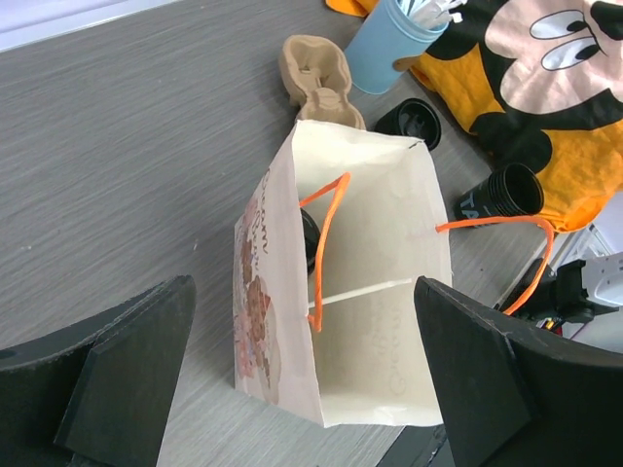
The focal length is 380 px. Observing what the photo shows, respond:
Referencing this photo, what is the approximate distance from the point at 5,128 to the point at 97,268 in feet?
0.64

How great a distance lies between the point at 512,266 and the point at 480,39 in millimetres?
402

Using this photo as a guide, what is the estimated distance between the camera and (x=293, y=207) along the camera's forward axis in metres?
0.26

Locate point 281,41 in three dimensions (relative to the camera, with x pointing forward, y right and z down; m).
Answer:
(0.638, -0.051, -0.326)

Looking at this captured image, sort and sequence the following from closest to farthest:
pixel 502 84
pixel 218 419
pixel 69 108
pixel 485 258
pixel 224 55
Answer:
pixel 218 419 < pixel 69 108 < pixel 224 55 < pixel 502 84 < pixel 485 258

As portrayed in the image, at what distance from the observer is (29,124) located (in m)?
0.45

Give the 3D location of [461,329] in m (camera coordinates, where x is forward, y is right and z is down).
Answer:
(0.104, 0.041, 0.026)

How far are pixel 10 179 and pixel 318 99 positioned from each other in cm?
39.5

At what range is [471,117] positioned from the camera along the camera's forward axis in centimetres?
70.5

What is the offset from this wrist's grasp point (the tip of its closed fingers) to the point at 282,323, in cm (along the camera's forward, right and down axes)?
(12.8, -1.8, 4.6)

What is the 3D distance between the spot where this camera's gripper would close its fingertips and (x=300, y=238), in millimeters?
110

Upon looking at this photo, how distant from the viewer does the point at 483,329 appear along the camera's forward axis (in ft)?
0.30

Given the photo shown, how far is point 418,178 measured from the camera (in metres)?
0.32

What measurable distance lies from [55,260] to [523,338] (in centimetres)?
47.6

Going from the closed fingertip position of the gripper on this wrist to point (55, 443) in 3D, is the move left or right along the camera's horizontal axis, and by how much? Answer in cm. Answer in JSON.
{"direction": "left", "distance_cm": 4.3}

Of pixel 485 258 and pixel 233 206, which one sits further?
pixel 485 258

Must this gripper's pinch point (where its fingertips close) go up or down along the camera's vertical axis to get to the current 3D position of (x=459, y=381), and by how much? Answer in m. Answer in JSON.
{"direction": "down", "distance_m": 0.023}

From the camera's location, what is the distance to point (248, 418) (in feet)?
1.50

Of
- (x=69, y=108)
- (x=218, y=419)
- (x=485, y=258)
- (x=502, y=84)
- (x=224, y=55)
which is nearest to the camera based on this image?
(x=218, y=419)

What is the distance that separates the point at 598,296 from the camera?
54.0 cm

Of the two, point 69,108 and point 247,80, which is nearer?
point 69,108

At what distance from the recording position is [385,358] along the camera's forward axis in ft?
1.15

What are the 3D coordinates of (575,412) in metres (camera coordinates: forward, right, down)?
(0.061, 0.042, 0.028)

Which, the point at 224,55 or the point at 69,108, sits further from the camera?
the point at 224,55

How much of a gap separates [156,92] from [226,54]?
0.13 m

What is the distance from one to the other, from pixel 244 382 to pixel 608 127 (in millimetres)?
640

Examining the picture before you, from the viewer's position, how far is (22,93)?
17.98 inches
